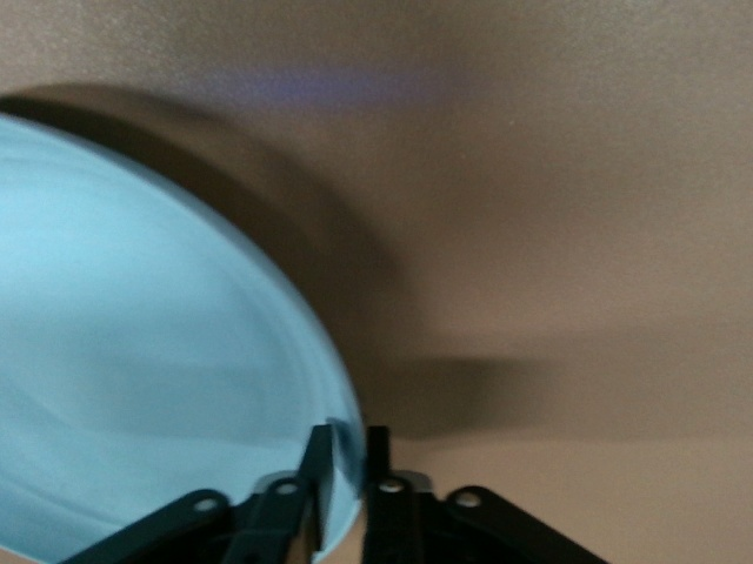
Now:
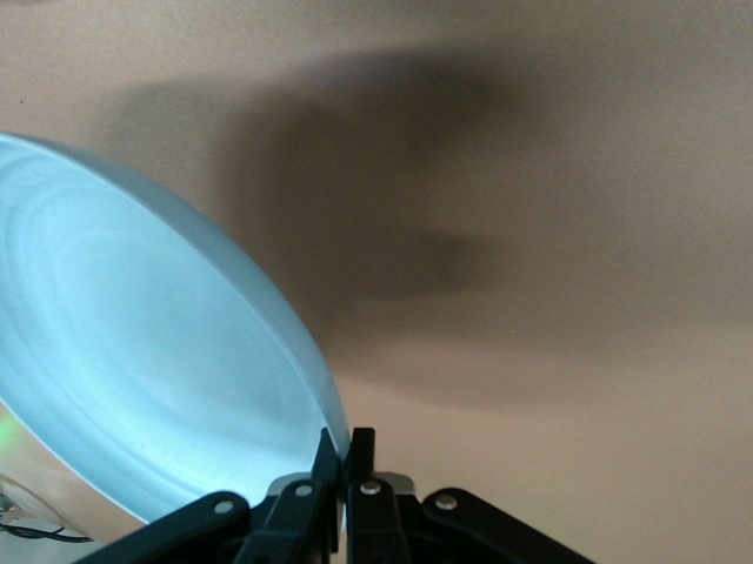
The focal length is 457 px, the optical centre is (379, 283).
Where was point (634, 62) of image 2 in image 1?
[391, 171]
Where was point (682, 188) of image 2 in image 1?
[478, 312]
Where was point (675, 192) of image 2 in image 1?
[472, 316]
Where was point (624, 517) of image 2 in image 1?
out of view
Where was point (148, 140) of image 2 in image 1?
out of view
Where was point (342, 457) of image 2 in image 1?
on the gripper
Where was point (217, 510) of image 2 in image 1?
on the gripper
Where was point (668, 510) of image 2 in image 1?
out of view
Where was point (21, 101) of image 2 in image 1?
out of view
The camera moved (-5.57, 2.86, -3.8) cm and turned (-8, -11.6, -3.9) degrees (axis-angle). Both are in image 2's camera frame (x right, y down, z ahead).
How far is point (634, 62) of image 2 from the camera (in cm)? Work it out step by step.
In image 1: (391, 171)
Lens distortion: small
With the camera's turn undone = (391, 171) rotated by (8, 11.6, 3.9) degrees = (499, 100)
Shift in x = 499 − 634 = -135 px
Pixels from centre = 499 − 379 = 120 px
Depth = (focal length × move right − pixels from centre × move ahead) ÷ shift = (457 × (-5.57) − 120 × (-3.8)) ÷ (-135) = (-2545.49 − (-456)) ÷ (-135) = -2089.49 ÷ (-135) = 15.5 cm
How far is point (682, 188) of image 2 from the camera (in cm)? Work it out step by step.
In image 1: (478, 312)
Lens distortion: small
With the camera's turn undone = (478, 312) rotated by (8, 11.6, 3.9) degrees = (581, 258)
Shift in x = 581 − 682 = -101 px
Pixels from centre = 581 − 379 = 202 px
Depth = (focal length × move right − pixels from centre × move ahead) ÷ shift = (457 × (-5.57) − 202 × (-3.8)) ÷ (-101) = (-2545.49 − (-767.6)) ÷ (-101) = -1777.89 ÷ (-101) = 17.6 cm
